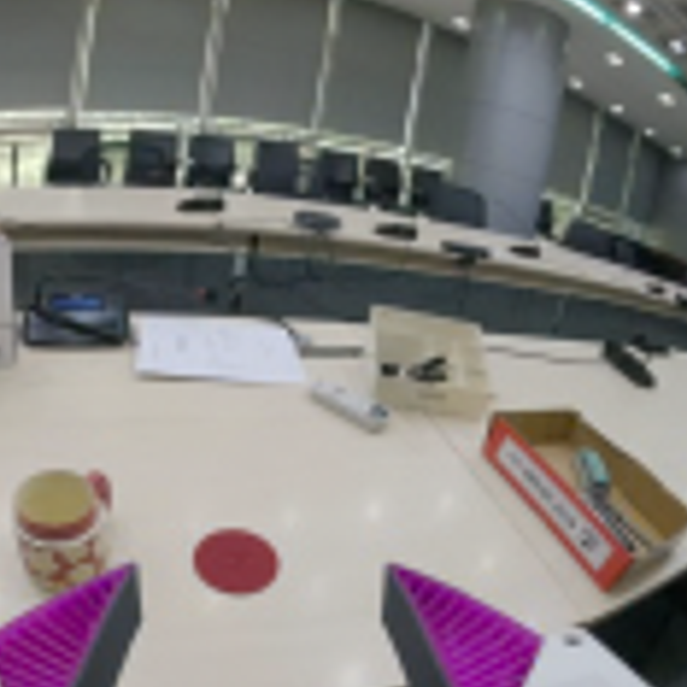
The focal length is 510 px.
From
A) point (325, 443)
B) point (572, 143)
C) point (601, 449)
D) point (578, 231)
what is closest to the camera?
point (325, 443)

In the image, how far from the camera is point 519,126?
172.59 inches

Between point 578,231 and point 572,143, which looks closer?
point 578,231

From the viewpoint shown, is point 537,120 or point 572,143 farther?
point 572,143

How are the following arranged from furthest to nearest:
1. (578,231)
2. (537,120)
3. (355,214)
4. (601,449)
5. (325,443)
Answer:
(537,120), (578,231), (355,214), (601,449), (325,443)

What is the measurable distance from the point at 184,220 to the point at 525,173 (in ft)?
12.31

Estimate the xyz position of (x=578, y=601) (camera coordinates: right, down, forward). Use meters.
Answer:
(0.303, 0.306, 0.525)

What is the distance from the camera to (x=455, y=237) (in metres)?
2.86

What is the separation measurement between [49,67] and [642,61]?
627.0 cm

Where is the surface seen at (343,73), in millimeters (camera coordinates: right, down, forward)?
(103, -3256, 5582)

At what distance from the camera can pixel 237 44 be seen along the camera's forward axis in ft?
15.89

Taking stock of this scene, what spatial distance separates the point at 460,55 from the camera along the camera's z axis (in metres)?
6.14

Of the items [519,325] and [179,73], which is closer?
[519,325]

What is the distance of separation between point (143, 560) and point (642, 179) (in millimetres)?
11019

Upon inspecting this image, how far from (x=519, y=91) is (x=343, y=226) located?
3.11 metres

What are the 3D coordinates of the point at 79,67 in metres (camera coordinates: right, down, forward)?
(-2.514, -2.860, 4.104)

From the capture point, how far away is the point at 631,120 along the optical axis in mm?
7280

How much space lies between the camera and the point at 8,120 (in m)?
3.98

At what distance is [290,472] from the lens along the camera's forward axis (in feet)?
2.15

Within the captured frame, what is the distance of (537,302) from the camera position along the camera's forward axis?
444.4cm

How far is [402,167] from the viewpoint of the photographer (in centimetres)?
640.9

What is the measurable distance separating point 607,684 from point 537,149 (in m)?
5.18

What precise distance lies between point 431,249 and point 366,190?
4185 millimetres
